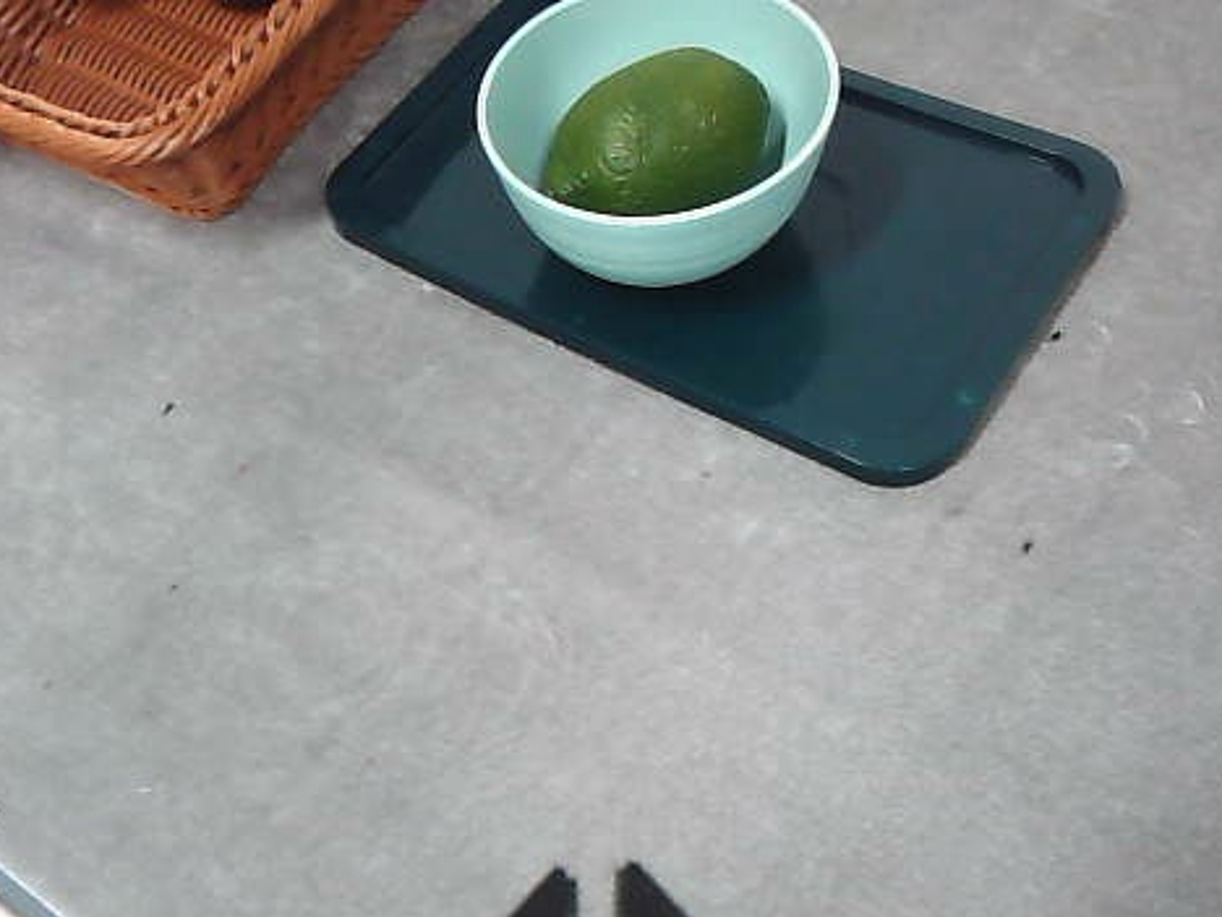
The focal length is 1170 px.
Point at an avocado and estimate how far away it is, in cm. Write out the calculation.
Location: (659, 129)
Endpoints: (541, 176), (769, 100)
Size in pixels = sqrt((769 - 541)**2 + (176 - 100)**2) = 240 px
True size ~ 8.1 cm
Depth = focal length * true size / size in pixels = 1170 * 8.1 / 240 = 39.5 cm
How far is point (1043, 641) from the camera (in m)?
0.353
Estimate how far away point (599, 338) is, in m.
0.418
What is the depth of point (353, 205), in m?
0.463
